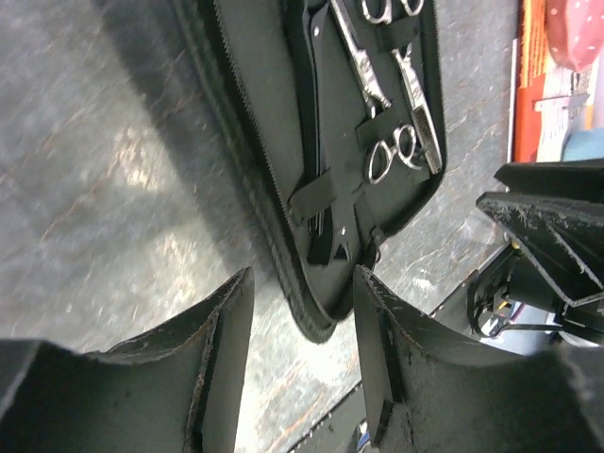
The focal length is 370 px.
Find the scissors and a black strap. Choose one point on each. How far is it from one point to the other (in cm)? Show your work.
Scissors: pixel (374, 96), depth ~ 24.3 cm
Black strap: pixel (394, 35), depth ~ 23.3 cm
Difference in the image plane ~ 3.7 cm
Depth difference = 24.3 - 23.3 = 1.0 cm
Straight-line distance = sqrt(difference in the image plane**2 + depth difference**2) = sqrt(3.7**2 + 1.0**2) = 3.8 cm
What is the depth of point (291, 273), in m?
0.18
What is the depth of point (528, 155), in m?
0.44
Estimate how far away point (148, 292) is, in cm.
17.3
